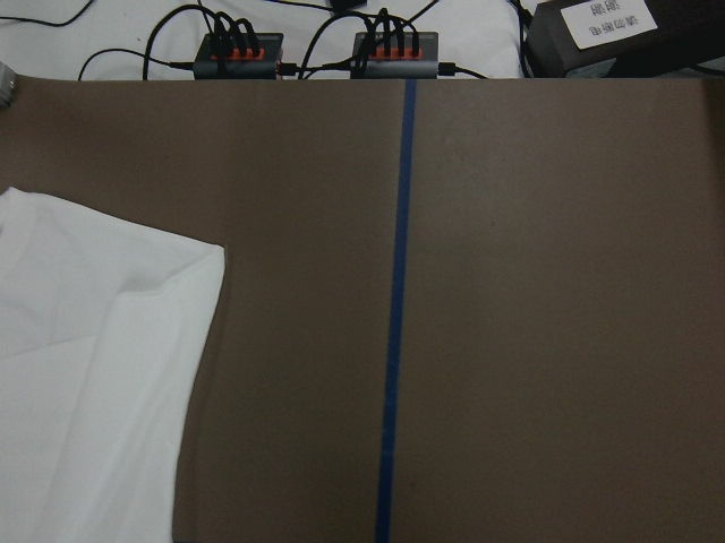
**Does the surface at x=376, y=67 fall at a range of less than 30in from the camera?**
yes

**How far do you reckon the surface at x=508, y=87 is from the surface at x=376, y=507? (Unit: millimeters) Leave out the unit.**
364

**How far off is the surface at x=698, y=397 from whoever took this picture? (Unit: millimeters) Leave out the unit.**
390

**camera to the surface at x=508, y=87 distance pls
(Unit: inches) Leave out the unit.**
18.1

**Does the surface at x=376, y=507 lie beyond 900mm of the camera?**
no

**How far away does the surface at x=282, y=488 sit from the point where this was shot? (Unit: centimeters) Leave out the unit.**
39.7

